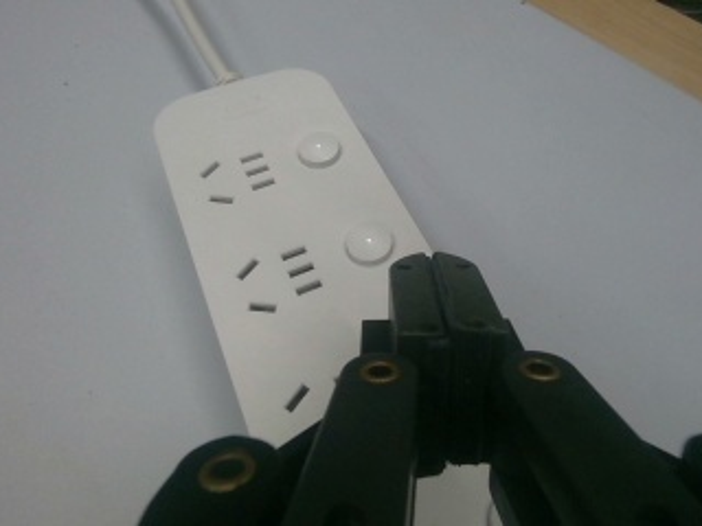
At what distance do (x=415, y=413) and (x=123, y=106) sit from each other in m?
0.209

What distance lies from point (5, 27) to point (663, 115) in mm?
324

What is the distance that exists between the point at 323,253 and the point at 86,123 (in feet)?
0.460

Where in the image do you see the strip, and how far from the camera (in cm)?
(275, 239), 14.4 cm

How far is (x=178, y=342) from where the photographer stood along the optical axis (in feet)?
0.529

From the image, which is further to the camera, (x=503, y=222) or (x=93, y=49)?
(x=93, y=49)

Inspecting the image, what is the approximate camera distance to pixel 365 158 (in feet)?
0.529

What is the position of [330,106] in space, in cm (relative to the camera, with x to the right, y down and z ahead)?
(-0.7, -5.7, 17.2)

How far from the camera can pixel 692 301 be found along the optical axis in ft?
0.552

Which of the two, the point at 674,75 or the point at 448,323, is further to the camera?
the point at 674,75

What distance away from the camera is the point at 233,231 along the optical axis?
146mm

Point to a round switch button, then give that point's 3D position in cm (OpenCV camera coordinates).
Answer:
(369, 242), at (0.6, -0.6, 14.3)

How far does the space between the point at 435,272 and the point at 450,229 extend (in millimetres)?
92

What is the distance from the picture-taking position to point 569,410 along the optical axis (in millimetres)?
62

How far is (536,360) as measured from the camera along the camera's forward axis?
7.3 centimetres

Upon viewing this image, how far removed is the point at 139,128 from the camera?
210 millimetres

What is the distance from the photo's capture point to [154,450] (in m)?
0.145

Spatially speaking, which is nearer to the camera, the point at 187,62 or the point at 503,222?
the point at 503,222

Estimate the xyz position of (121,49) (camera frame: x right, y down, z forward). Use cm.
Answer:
(-11.1, -10.4, 23.7)
